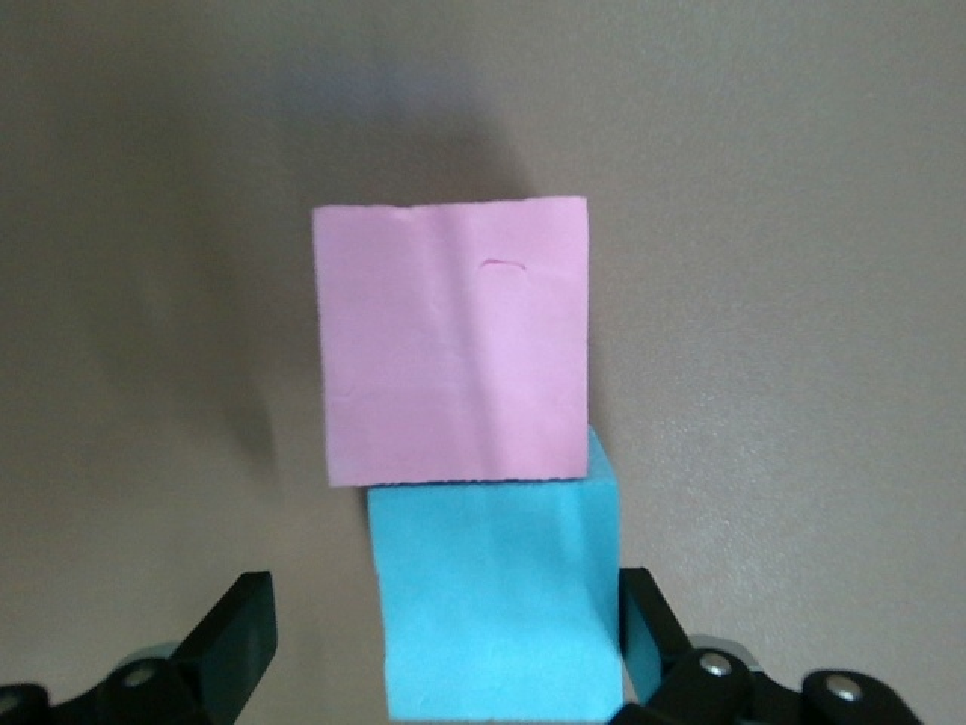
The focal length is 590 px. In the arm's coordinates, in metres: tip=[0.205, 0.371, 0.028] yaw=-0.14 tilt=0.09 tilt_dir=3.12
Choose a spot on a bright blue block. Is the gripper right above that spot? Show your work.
Bright blue block: pixel (498, 573)
Going straight down, the gripper lands at: (447, 577)
Error right in the picture ≈ 0.015 m
Error up in the picture ≈ 0.013 m
Picture right, in the arm's axes = (cos(yaw), sin(yaw)) = (cos(-0.14), sin(-0.14)) = (0.990, -0.140)
Picture up, in the arm's axes = (-sin(yaw), cos(yaw)) = (0.140, 0.990)
Move = error right × picture right + error up × picture up = 0.015 × (0.990, -0.140) + 0.013 × (0.140, 0.990) = (0.017, 0.011) m
Target = tip + move = (0.205, 0.371) + (0.017, 0.011) = (0.222, 0.382) m
Distance to move = √(0.017² + 0.011²) = 0.02025 m
Lined up (within 0.02 m)? 0.02025 ≥ 0.02, so no
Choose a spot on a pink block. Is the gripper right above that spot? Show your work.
Pink block: pixel (455, 302)
Going straight down, the gripper lands at: (447, 577)
Error right in the picture ≈ 0.006 m
Error up in the picture ≈ 0.077 m
Picture right, in the arm's axes = (cos(yaw), sin(yaw)) = (cos(-0.14), sin(-0.14)) = (0.990, -0.140)
Picture up, in the arm's axes = (-sin(yaw), cos(yaw)) = (0.140, 0.990)
Move = error right × picture right + error up × picture up = 0.006 × (0.990, -0.140) + 0.077 × (0.140, 0.990) = (0.017, 0.075) m
Target = tip + move = (0.205, 0.371) + (0.017, 0.075) = (0.222, 0.446) m
Distance to move = √(0.017² + 0.075²) = 0.077 m
Lined up (within 0.02 m)? 0.077 ≥ 0.02, so no
